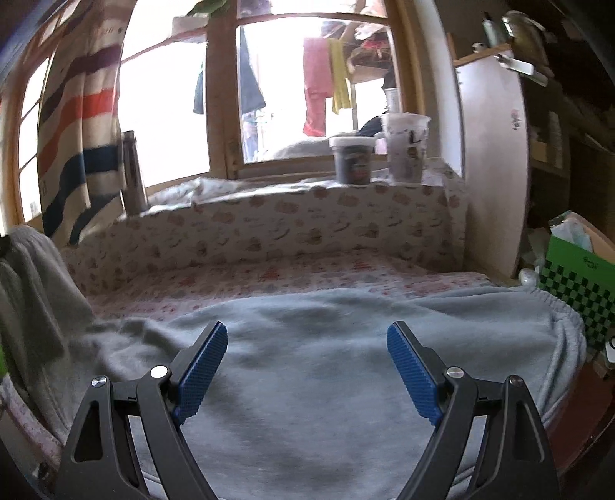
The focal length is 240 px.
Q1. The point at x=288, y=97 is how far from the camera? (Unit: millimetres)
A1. 859 millimetres

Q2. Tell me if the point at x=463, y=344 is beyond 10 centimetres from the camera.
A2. yes

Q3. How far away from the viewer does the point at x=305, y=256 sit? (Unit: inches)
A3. 20.0 inches

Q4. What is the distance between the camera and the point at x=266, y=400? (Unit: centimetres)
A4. 17.1 centimetres

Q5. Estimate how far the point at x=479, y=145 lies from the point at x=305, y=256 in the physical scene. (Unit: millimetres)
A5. 479 millimetres

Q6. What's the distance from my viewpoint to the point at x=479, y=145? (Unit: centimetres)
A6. 38.0 centimetres

